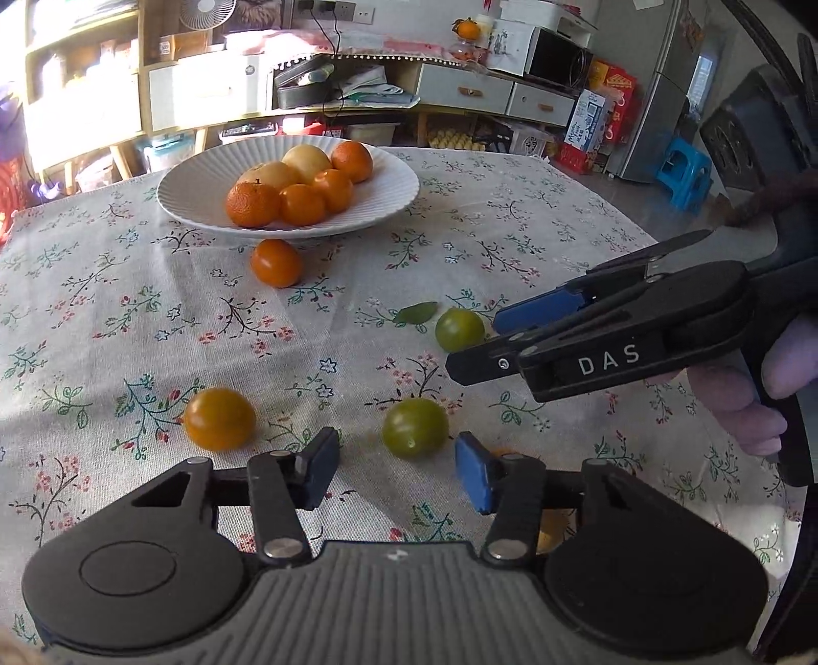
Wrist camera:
Would a camera move just long enough to touch the green fruit located at <415, 427> be too short to touch the green leaf located at <417, 312>?
yes
If a robot mixed up left and right and fetched what it thought was the right one of the orange fruit located at <220, 419> and the green leaf located at <417, 312> in this image, which would it bring, the orange fruit located at <220, 419> or the green leaf located at <417, 312>?
the orange fruit
Which is horizontally closer to the right edge of the image, the green leaf located at <417, 312> or the orange fruit located at <220, 419>?
the green leaf
If a loop walks image rows from top to bottom, which of the green fruit located at <415, 427> or the green leaf located at <417, 312> does it hit first?
the green leaf
